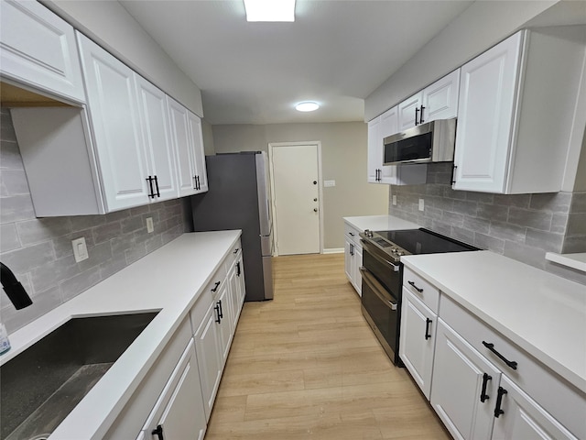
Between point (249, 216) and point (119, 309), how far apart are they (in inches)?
67.8

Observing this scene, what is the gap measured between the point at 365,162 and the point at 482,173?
9.93 ft

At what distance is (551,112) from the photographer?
122 cm

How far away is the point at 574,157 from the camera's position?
1.24m

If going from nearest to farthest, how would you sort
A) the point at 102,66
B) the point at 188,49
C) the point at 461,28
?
the point at 102,66
the point at 461,28
the point at 188,49

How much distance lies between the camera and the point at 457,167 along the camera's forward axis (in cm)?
161

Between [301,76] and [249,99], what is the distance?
2.74 ft

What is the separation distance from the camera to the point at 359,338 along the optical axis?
2230 millimetres

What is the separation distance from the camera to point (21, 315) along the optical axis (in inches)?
39.0

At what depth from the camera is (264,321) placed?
2.56 meters

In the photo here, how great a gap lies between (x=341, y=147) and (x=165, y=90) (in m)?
3.12

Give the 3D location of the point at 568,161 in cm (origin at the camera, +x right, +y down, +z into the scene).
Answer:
(145, -31, 126)

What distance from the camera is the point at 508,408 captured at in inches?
37.0

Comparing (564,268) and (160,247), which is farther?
(160,247)

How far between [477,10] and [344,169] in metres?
3.04

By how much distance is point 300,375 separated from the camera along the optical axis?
6.10 ft

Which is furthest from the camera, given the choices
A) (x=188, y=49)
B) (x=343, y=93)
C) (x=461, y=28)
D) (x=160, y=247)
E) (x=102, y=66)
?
(x=343, y=93)

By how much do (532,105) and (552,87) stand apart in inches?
4.8

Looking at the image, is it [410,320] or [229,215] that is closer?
[410,320]

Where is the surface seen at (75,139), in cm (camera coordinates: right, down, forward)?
(-95, -35, 104)

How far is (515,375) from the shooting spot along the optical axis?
91 centimetres

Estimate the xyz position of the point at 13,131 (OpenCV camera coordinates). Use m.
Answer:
(-1.18, -0.37, 1.01)

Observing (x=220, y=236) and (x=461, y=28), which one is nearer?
(x=461, y=28)
